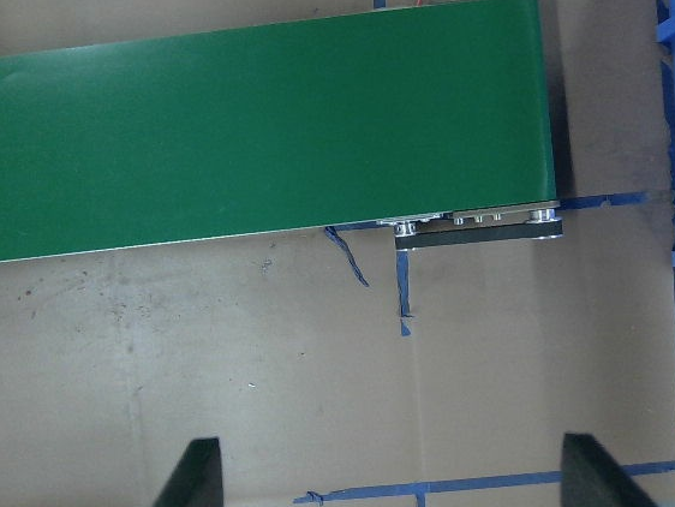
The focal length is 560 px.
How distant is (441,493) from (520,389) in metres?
0.117

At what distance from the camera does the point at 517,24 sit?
1.292 ft

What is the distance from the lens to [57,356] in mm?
503

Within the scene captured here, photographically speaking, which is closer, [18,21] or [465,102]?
[465,102]

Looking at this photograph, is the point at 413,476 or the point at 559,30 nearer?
the point at 559,30

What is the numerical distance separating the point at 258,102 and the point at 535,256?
26.5cm

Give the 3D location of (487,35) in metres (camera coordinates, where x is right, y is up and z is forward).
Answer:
(0.108, 0.158, 0.396)

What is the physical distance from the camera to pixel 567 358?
484 mm

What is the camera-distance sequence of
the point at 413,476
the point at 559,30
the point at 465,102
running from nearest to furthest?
the point at 465,102 → the point at 559,30 → the point at 413,476

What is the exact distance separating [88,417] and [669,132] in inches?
22.34

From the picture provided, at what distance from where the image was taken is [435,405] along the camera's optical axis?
1.615ft

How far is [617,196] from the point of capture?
47.1 centimetres

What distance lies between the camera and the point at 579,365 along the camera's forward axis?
484 mm

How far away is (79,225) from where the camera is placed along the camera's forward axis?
420 mm

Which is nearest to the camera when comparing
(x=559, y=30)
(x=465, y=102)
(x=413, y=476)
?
(x=465, y=102)

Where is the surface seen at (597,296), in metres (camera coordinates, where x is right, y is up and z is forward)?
(0.227, -0.037, 0.479)

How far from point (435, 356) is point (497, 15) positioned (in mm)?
281

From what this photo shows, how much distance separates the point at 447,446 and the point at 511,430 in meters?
0.058

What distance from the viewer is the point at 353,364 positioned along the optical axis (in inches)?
19.39

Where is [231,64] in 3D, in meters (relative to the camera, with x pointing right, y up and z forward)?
(-0.078, 0.138, 0.406)

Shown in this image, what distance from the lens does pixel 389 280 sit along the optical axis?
0.485 metres

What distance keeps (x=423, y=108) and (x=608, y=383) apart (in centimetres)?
29.4

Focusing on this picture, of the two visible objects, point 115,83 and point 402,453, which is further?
point 402,453
